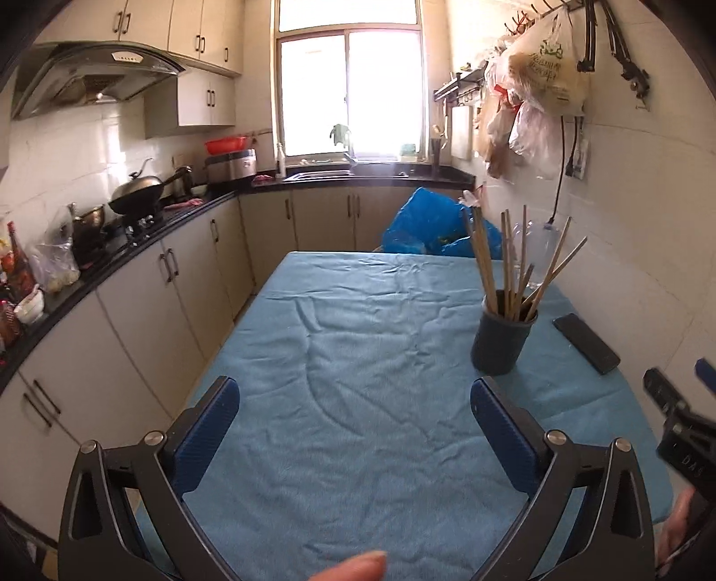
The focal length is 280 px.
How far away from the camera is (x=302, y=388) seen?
34.5 centimetres

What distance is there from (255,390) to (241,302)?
1496mm

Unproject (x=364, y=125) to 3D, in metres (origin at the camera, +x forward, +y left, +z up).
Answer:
(1.813, -0.073, 1.339)

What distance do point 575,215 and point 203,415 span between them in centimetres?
88.7

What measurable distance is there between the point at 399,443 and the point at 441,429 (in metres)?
0.05

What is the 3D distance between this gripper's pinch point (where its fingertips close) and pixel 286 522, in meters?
0.20

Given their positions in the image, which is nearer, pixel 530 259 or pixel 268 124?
pixel 530 259

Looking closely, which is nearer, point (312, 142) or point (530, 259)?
point (530, 259)

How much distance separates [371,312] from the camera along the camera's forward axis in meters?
0.49

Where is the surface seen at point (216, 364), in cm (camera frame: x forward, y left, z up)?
(37.1, 21.1, -9.8)

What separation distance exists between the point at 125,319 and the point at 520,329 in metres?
1.09

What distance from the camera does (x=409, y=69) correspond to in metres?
1.52

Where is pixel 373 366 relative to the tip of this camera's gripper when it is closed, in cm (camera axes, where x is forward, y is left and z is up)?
(24.9, -2.6, -6.1)

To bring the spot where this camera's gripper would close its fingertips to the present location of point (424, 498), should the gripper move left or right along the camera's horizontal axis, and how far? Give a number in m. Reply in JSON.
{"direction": "right", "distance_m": 0.068}

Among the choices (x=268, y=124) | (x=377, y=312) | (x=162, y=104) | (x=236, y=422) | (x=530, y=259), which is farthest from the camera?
(x=268, y=124)

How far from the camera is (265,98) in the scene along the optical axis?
161.3 centimetres

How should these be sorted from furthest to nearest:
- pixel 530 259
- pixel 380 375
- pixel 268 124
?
pixel 268 124 → pixel 530 259 → pixel 380 375

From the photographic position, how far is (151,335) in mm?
850

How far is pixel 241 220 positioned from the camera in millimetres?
1614

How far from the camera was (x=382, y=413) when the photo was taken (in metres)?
0.31

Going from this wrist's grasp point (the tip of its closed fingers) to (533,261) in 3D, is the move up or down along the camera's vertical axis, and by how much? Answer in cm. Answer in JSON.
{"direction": "up", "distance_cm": 12.3}

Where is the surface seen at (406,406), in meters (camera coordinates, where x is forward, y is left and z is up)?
(0.319, -0.063, -0.134)

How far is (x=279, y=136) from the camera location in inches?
72.95

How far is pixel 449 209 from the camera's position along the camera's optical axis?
0.90 m

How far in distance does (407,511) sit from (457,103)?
202.0cm

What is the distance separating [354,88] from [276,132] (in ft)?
2.29
